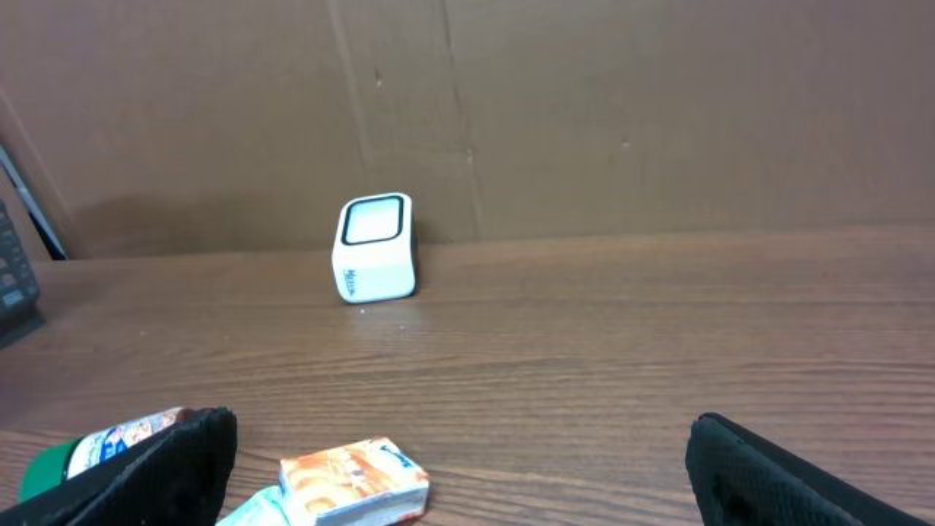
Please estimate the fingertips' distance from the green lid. 31.9 cm.
